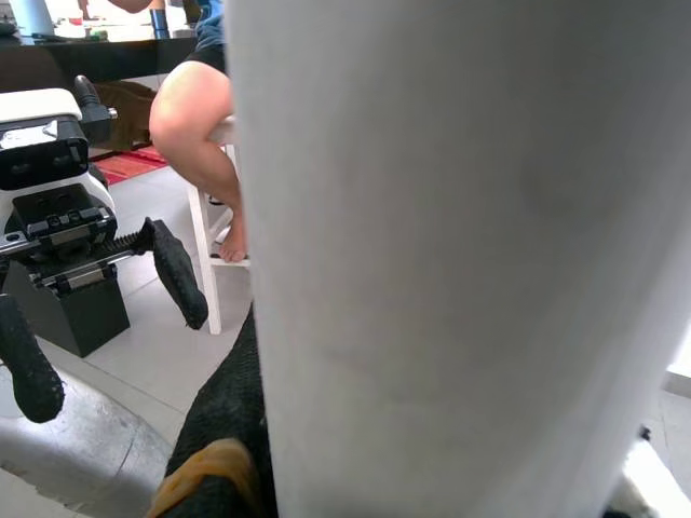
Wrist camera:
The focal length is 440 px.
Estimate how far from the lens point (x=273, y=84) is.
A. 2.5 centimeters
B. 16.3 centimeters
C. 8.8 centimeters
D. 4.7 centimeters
D
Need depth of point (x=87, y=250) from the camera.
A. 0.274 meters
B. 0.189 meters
A
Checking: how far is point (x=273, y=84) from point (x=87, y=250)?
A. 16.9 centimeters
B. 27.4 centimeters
B
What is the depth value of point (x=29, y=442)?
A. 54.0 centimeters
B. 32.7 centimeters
B
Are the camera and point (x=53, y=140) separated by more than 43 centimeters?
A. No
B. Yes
A
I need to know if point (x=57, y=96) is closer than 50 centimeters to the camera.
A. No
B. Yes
B
